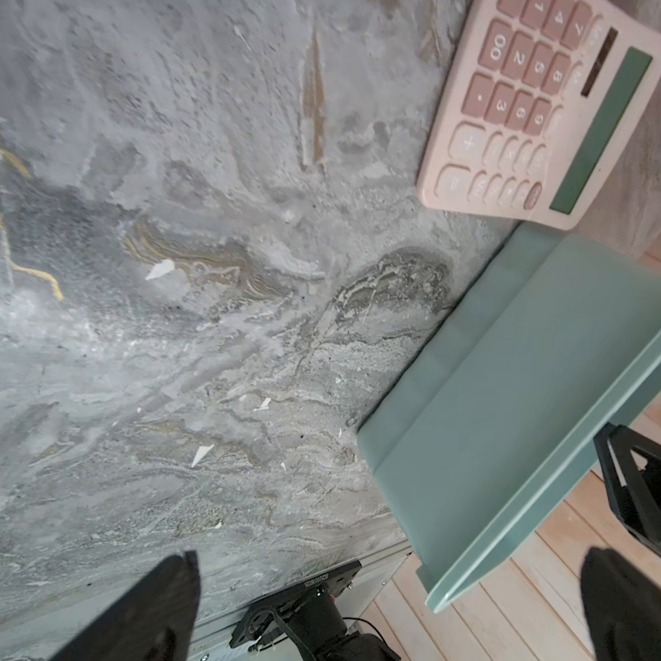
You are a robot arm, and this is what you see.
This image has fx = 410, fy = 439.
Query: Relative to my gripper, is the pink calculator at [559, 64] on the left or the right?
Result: right
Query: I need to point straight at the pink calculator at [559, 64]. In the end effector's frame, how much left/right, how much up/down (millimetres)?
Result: right by 94 mm / up by 112 mm
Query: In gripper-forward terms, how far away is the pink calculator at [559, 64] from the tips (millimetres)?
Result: 202 mm
